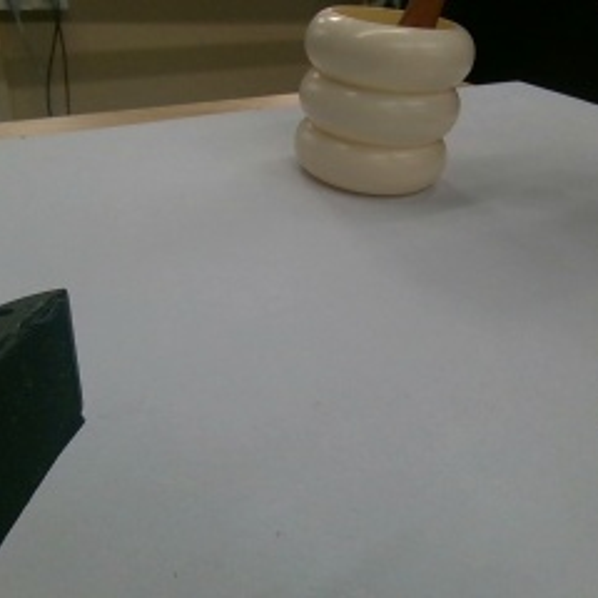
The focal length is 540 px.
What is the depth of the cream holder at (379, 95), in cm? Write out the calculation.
Actual size ≈ 9.8 cm
Edges: (299, 91), (457, 112)
Apparent size = √((457 - 299)² + (112 - 91)²) = 159 px
Distance = focal length · actual size / apparent size = 540 · 9.8 / 159 = 33.3 cm
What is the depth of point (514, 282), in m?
0.277
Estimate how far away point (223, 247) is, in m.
0.281
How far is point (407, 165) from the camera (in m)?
0.335
